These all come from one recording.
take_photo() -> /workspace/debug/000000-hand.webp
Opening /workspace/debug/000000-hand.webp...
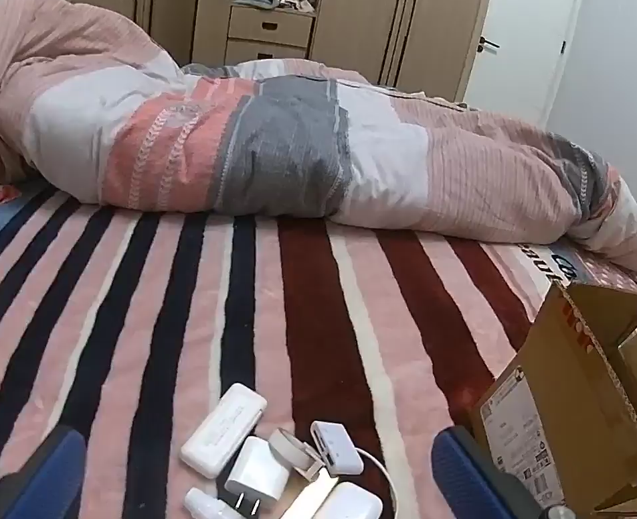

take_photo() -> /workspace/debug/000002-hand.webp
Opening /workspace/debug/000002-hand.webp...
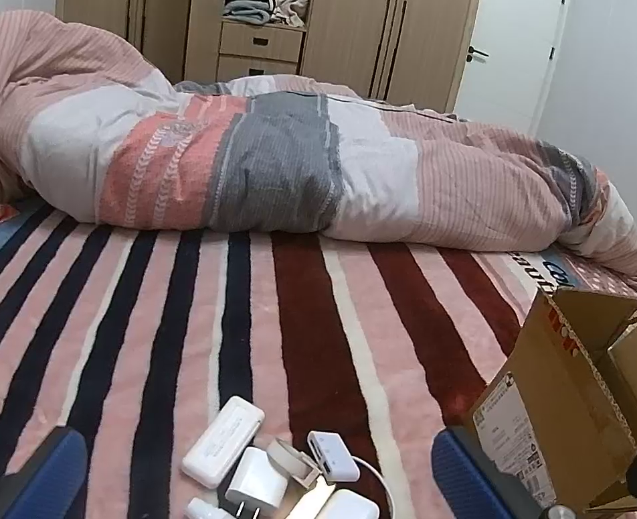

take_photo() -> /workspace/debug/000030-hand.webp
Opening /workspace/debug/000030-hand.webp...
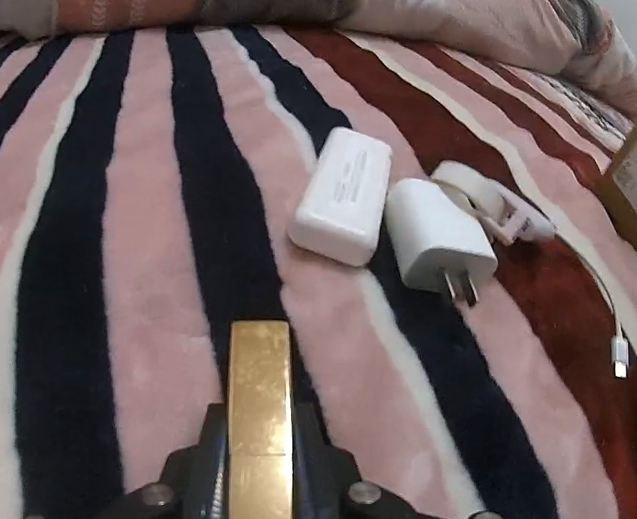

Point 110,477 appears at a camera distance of 9 centimetres.
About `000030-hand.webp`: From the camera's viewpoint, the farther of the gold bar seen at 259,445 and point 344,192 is point 344,192.
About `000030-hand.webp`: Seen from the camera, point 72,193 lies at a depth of 16 centimetres.
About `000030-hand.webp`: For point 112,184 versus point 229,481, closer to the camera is point 229,481.
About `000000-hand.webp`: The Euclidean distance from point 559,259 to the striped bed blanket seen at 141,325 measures 79 centimetres.
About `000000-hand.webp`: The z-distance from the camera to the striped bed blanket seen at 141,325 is 39 centimetres.
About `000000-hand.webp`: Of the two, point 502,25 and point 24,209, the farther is point 502,25.
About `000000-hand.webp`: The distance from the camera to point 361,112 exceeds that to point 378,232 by 13 centimetres.
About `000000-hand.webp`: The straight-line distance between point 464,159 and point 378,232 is 21 centimetres.
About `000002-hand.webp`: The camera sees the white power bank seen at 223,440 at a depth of 30 centimetres.
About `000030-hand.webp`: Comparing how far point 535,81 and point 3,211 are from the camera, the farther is point 535,81.
